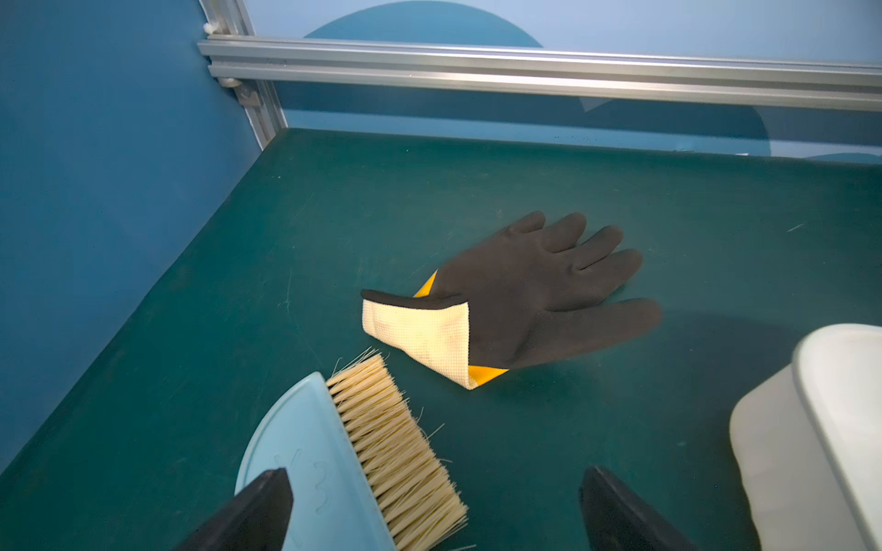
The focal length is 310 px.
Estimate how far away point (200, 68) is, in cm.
32.3
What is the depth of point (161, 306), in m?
0.23
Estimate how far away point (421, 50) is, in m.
0.32
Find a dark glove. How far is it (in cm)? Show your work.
Location: (506, 308)
Endpoints: (386, 343), (640, 255)
Apparent size = √((640 − 386)² + (343 − 255)²) = 269 px
True size ≈ 19.5 cm
Distance from the camera = focal length × true size ÷ apparent size = 310 × 19.5 ÷ 269 = 22.5 cm
